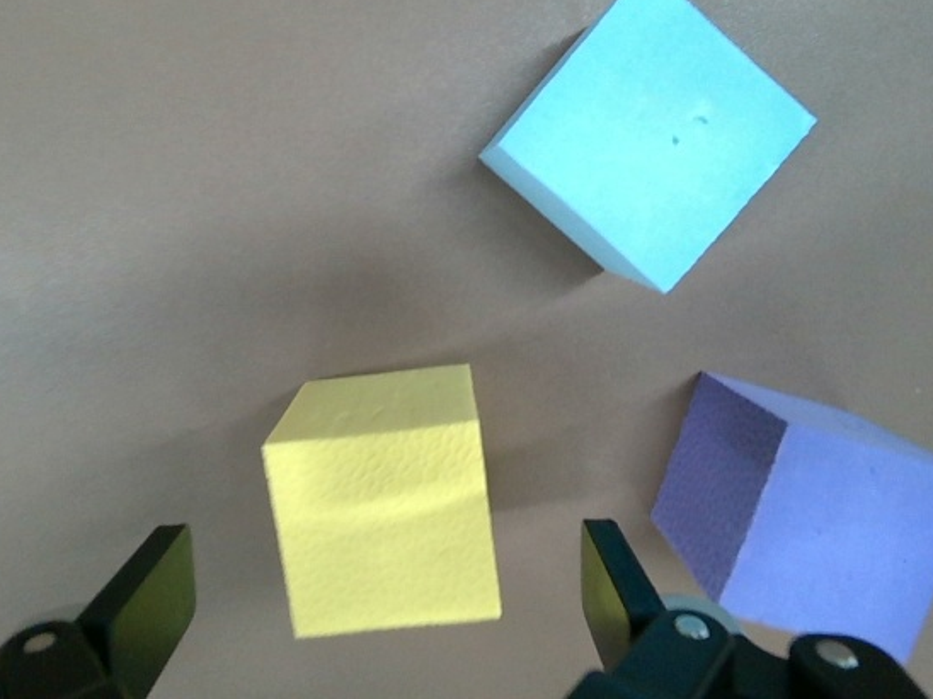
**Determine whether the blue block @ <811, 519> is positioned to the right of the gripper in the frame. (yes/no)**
yes

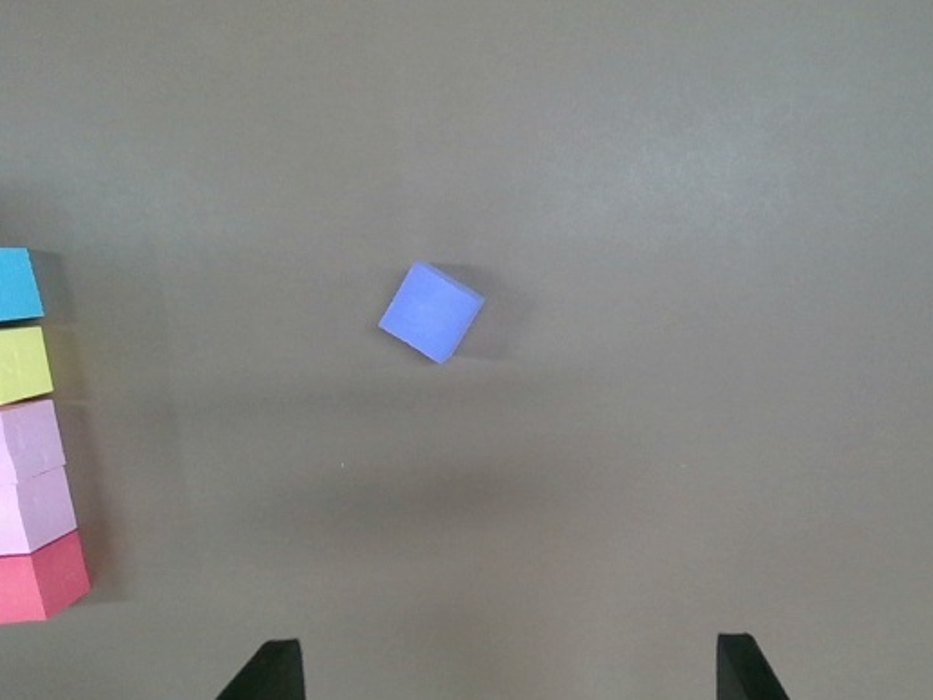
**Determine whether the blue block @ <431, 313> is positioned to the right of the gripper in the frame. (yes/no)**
no

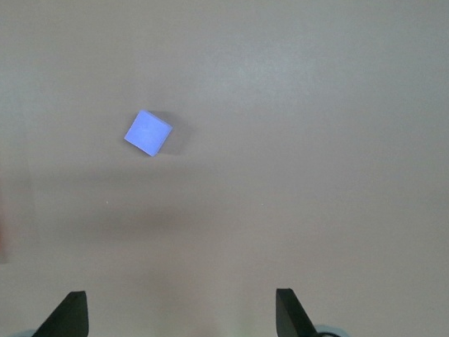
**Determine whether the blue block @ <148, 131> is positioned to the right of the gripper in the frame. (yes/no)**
no

